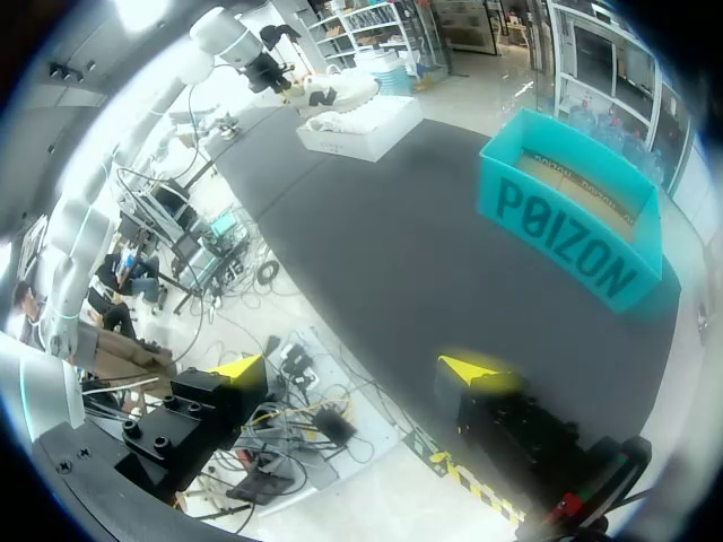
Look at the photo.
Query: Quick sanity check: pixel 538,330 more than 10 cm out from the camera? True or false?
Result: true
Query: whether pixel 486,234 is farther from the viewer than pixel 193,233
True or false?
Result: false
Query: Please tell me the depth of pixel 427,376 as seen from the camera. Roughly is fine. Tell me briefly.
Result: Pixel 427,376 appears at a camera distance of 36 cm.
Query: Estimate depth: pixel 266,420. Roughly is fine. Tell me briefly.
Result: In camera coordinates, pixel 266,420 has a depth of 96 cm.
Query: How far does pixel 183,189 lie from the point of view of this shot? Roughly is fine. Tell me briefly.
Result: Pixel 183,189 appears at a camera distance of 358 cm.
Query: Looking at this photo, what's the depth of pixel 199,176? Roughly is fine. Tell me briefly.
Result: Measured from the camera, pixel 199,176 is 387 cm away.
